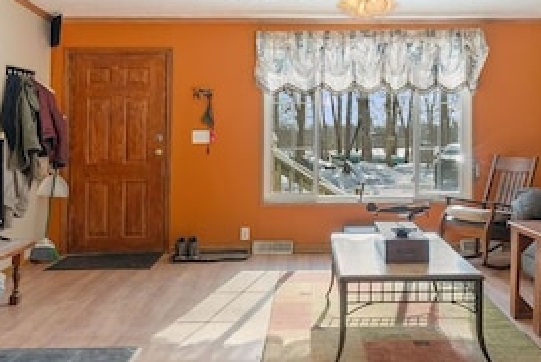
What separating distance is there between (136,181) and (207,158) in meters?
0.75

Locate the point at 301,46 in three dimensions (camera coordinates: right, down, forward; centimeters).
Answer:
(33, -136, 523)

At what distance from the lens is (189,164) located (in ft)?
18.1

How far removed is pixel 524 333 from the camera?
3153 millimetres

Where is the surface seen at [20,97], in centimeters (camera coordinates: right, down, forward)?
(-208, -73, 465)

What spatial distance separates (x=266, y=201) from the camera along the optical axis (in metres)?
5.51

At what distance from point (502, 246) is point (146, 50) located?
13.4ft

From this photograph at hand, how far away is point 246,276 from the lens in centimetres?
459

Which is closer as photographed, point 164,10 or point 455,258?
point 455,258

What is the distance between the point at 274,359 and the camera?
2.93 metres

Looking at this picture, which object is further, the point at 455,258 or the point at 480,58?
the point at 480,58

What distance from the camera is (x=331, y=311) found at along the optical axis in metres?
3.67

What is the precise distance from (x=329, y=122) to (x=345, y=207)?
0.89 m

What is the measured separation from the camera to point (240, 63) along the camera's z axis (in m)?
5.36

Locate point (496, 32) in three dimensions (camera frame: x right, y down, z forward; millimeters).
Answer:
(2338, -1534, 5168)

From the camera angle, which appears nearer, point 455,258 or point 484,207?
point 455,258

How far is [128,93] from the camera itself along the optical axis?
17.9ft

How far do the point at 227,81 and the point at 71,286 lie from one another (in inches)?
92.4

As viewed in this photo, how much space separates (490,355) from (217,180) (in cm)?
329

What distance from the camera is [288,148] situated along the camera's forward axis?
5526 millimetres

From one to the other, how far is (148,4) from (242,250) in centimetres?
251
